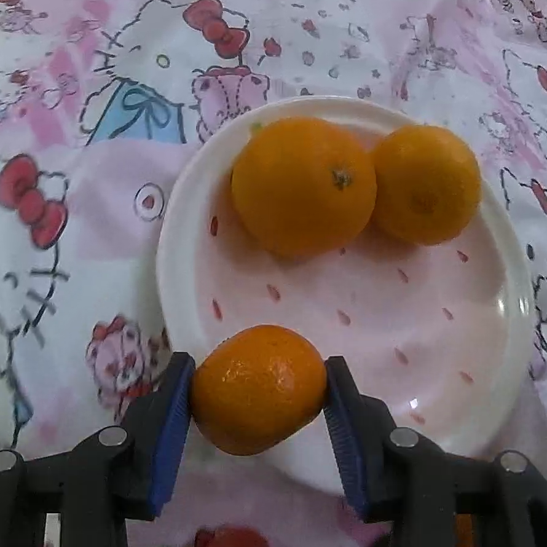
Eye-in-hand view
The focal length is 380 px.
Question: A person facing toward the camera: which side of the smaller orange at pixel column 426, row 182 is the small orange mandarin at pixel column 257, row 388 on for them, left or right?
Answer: right

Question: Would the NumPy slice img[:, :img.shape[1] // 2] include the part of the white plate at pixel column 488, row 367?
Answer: no

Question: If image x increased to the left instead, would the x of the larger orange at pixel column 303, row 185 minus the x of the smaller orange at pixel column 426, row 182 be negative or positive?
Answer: positive

